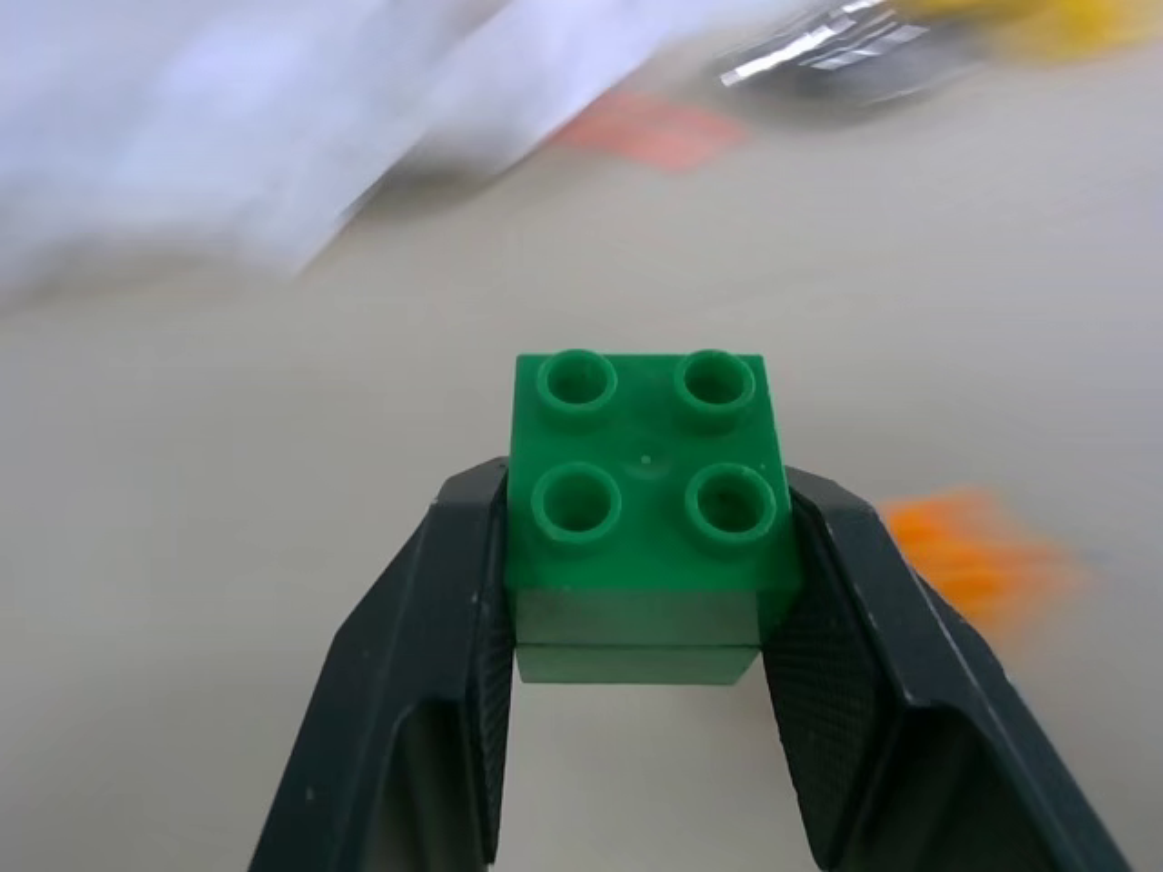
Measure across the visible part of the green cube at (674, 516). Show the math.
Physical size ≈ 3.1 cm
Endpoints: (509, 516), (791, 516)
Apparent size = 791 - 509 = 282 px
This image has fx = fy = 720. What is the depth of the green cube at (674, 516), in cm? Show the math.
Distance = focal length * physical size / apparent size = 720 * 3.1 / 282 = 7.9 cm
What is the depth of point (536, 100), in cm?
37.2
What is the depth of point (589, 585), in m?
0.076
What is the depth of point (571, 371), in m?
0.090
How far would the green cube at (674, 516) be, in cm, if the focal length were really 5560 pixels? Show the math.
Distance = focal length * physical size / apparent size = 5560 * 3.1 / 282 = 61.1 cm
